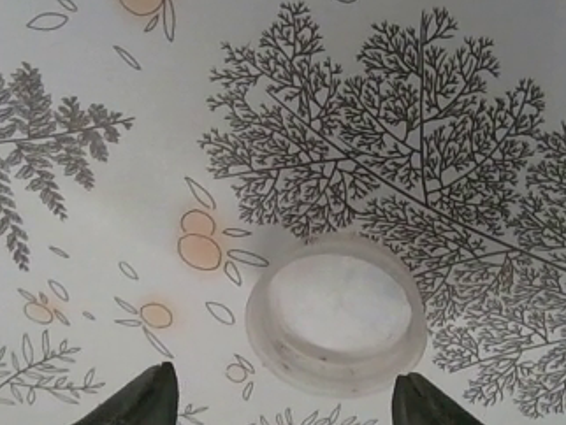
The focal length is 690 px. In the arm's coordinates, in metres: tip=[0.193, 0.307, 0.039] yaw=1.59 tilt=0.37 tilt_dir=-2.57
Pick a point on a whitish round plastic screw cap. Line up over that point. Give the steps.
Whitish round plastic screw cap: pixel (333, 315)
Going straight down, the gripper lands at: (307, 313)
Error right in the image ≈ 0.006 m
Error up in the image ≈ 0.000 m
Image right, in the arm's axes = (cos(yaw), sin(yaw)) = (cos(1.59), sin(1.59)) = (-0.019, 1.000)
Image up, in the arm's axes = (-sin(yaw), cos(yaw)) = (-1.000, -0.019)
Move = error right × image right + error up × image up = 0.006 × (-0.019, 1.000) + 0.000 × (-1.000, -0.019) = (0.000, 0.006) m
Goal = tip + move = (0.193, 0.307) + (0.000, 0.006) = (0.193, 0.313) m
Distance to move = √(0.000² + 0.006²) = 0.006 m
Lined up before moving (within 0.02 m)? 0.006 < 0.02, so yes
